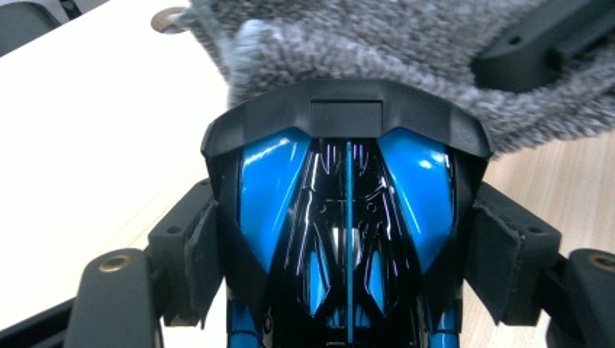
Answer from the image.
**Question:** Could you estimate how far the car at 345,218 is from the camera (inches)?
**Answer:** 3.0 in

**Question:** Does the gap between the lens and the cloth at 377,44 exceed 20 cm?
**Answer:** No

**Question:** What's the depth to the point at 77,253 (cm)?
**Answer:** 19.6 cm

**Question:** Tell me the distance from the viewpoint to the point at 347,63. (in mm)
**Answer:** 90 mm

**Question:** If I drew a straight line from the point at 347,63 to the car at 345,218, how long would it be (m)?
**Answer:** 0.045 m

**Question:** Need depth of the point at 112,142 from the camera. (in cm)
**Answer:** 24.1 cm

